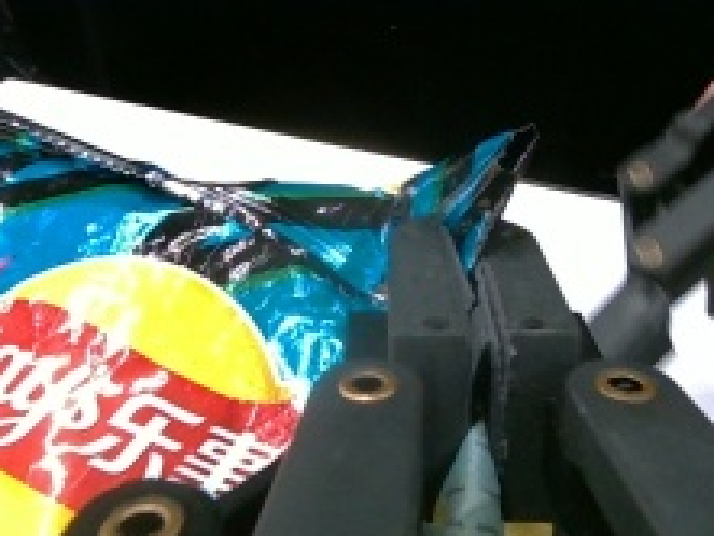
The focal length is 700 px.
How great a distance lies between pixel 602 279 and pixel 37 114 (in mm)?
381

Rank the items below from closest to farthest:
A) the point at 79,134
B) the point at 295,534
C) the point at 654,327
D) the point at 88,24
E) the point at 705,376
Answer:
the point at 295,534
the point at 654,327
the point at 705,376
the point at 79,134
the point at 88,24

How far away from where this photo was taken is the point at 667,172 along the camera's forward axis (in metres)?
0.160

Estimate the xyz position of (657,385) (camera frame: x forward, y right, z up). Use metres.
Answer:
(0.070, 0.031, -0.012)

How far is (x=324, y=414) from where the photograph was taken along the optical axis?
0.221 ft

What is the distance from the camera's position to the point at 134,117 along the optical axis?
1.566 ft

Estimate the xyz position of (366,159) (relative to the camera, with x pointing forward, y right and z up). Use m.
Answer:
(0.442, 0.007, 0.069)

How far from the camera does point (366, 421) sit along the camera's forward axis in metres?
0.066

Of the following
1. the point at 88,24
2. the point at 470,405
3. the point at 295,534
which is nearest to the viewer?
the point at 295,534

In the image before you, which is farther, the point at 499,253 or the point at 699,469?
the point at 499,253

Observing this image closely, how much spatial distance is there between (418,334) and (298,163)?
367 millimetres

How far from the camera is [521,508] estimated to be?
0.265ft

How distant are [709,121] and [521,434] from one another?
118 mm

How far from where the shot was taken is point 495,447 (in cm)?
8.4

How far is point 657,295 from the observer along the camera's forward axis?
0.487ft

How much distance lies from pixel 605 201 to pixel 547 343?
36.2 cm

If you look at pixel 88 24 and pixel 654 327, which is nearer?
pixel 654 327

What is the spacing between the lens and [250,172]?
0.430 meters

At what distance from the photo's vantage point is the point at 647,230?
15.5 centimetres

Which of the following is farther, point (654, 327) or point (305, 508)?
point (654, 327)

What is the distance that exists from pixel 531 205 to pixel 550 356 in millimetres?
346

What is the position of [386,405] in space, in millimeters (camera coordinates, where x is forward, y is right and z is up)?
(69, 3, -13)

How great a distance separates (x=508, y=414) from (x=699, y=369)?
0.278m
